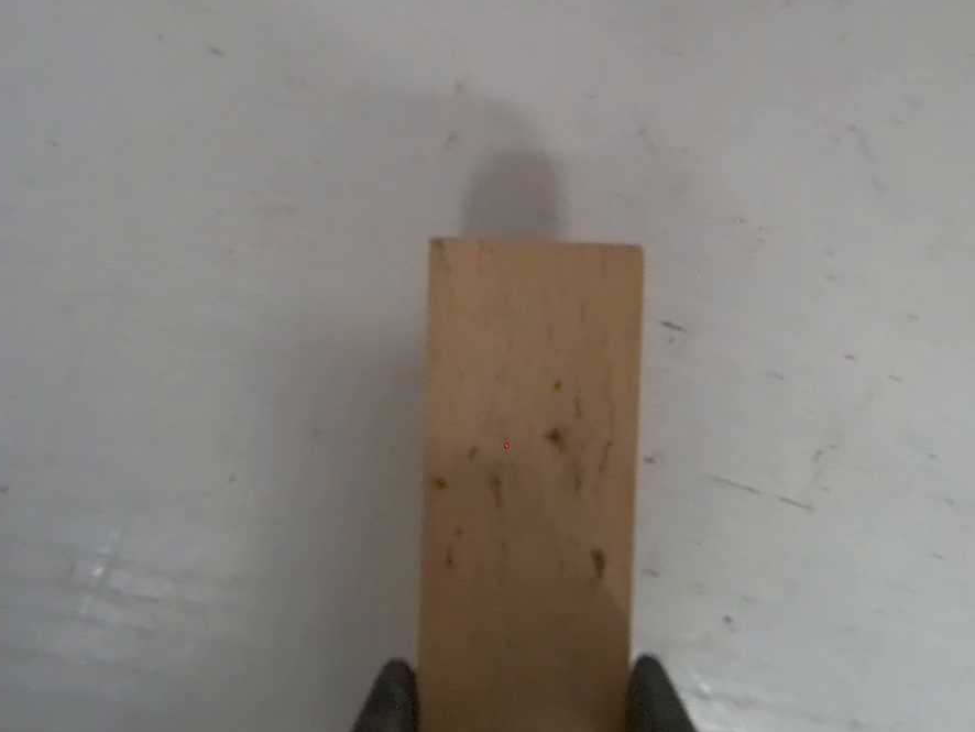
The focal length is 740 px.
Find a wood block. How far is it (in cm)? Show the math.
Pixel: (537, 312)
Edges: (421, 583), (630, 589)
Size in pixels = sqrt((630 - 421)^2 + (589 - 583)^2) = 209 px
True size ≈ 2.4 cm
Depth = focal length * true size / size in pixels = 740 * 2.4 / 209 = 8.5 cm
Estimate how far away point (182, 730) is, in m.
0.103
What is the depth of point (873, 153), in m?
0.114
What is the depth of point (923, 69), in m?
0.115
